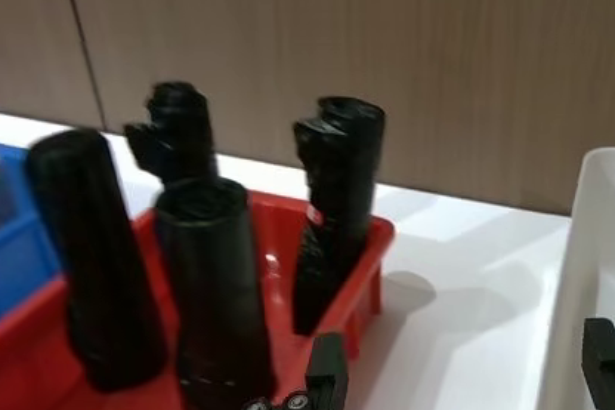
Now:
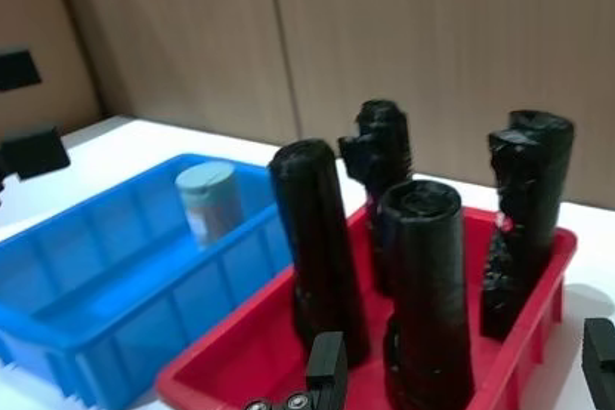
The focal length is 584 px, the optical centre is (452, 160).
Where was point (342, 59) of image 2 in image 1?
[148, 33]
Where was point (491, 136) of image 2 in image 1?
[298, 125]
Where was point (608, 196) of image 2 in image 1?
[435, 180]
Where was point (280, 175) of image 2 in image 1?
[37, 172]
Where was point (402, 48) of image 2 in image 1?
[217, 23]
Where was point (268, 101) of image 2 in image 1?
[60, 77]
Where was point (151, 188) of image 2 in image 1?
out of view
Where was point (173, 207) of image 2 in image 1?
out of view
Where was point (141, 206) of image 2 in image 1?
out of view
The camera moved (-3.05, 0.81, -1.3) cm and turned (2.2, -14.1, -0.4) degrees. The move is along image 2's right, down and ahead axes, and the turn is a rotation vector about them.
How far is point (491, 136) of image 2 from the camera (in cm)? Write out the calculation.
Match in image 1: (298, 125)
Lens distortion: small
Without the rotation = (298, 125) rotated by (-2.2, 14.1, 0.4) degrees = (445, 148)
Shift in x = 445 − 491 = -46 px
Pixels from centre = 445 − 452 = -7 px
Depth = (focal length × move right − pixels from centre × move ahead) / shift = (584 × (-3.05) − (-7) × (-1.3)) / (-46) = (-1781.2 − 9.1) / (-46) = -1790.3 / (-46) = 38.9 cm
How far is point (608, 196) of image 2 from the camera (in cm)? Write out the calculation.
Match in image 1: (435, 180)
Lens distortion: small
Without the rotation = (435, 180) rotated by (-2.2, 14.1, 0.4) degrees = (581, 204)
Shift in x = 581 − 608 = -27 px
Pixels from centre = 581 − 452 = 129 px
Depth = (focal length × move right − pixels from centre × move ahead) / shift = (584 × (-3.05) − 129 × (-1.3)) / (-27) = (-1781.2 − (-167.7)) / (-27) = -1613.5 / (-27) = 59.8 cm
